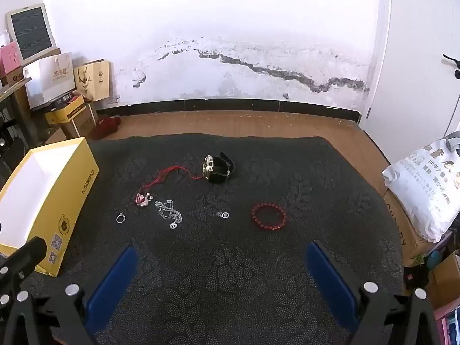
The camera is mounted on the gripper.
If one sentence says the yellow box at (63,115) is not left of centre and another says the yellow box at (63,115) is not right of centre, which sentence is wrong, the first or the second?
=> the first
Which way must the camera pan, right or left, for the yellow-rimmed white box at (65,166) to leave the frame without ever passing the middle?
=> right
